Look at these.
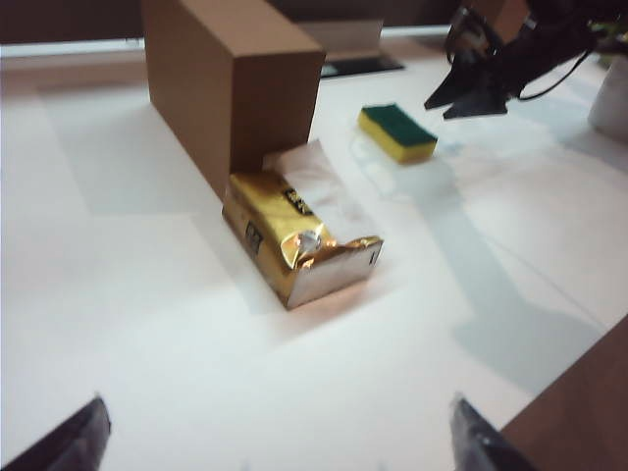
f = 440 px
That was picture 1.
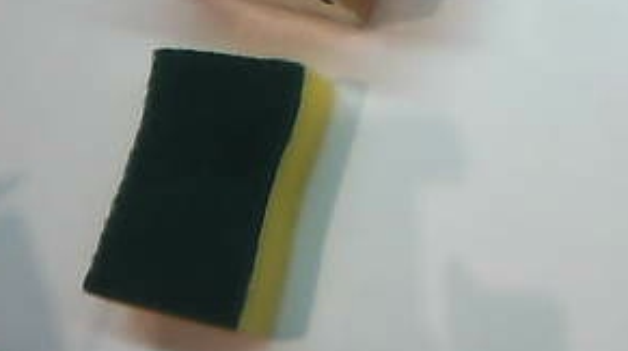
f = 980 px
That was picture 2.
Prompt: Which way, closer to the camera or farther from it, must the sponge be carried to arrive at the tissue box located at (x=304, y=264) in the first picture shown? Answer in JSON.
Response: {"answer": "closer"}

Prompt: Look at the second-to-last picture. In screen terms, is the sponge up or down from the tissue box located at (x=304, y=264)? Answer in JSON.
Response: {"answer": "up"}

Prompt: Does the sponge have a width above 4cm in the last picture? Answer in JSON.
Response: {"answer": true}

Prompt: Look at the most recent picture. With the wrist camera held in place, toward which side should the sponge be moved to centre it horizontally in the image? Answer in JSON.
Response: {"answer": "right"}

